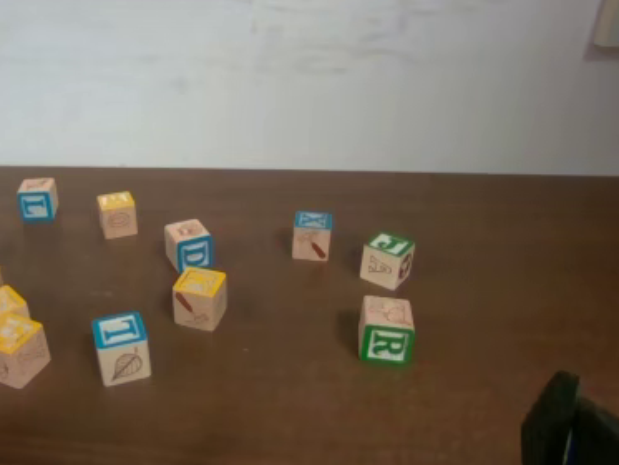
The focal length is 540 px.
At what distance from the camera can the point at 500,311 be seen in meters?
0.427

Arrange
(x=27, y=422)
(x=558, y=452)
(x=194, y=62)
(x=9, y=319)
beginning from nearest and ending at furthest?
(x=558, y=452) → (x=27, y=422) → (x=9, y=319) → (x=194, y=62)

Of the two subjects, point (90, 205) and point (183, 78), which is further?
point (183, 78)

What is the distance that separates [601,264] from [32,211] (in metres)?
0.511

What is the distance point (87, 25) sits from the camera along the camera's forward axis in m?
0.530

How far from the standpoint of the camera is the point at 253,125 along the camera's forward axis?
60.5 cm

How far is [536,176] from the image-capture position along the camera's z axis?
2.185 feet

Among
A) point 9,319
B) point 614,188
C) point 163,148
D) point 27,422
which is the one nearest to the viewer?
point 27,422

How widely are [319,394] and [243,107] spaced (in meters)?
0.359

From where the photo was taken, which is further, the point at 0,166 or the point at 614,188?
the point at 614,188

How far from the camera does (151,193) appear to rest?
0.559 meters

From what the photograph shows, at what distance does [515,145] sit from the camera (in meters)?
0.649

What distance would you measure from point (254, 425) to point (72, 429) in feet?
0.343

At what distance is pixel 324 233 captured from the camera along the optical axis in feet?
1.500

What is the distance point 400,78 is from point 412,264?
0.226 m

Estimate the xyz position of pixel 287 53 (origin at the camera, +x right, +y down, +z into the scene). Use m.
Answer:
(-0.024, -0.187, 0.570)

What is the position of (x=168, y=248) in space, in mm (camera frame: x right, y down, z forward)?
(-119, 13, 442)

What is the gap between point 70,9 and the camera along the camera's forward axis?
0.520 meters

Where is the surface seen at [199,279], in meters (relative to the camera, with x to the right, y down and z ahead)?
(-0.078, 0.033, 0.374)

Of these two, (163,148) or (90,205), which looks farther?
(163,148)

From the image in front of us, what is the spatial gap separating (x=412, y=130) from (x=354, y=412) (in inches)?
15.10

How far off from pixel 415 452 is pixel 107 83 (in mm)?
472

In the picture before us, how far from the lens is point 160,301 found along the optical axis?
0.399 m
